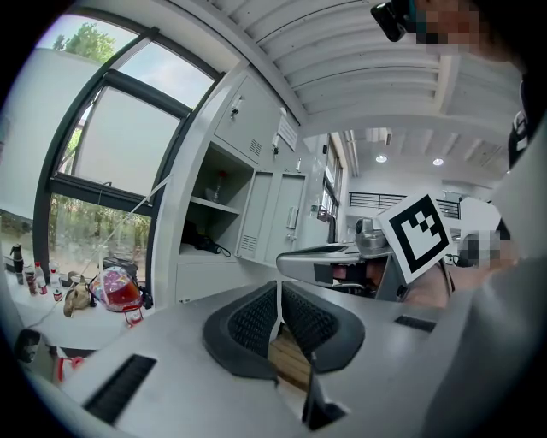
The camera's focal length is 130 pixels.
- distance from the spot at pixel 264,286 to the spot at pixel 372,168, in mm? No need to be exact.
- 7477 mm
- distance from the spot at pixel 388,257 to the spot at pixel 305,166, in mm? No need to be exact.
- 1036 mm
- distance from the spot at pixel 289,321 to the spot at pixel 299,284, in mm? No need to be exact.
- 35 mm
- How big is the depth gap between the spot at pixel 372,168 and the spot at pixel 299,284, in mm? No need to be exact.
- 5167 mm
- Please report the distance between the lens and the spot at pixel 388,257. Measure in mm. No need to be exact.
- 84 mm
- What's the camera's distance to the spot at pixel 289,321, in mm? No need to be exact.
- 91 mm
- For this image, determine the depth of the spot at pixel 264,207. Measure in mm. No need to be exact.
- 561 mm
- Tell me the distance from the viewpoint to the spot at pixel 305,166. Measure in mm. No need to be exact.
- 1000 mm
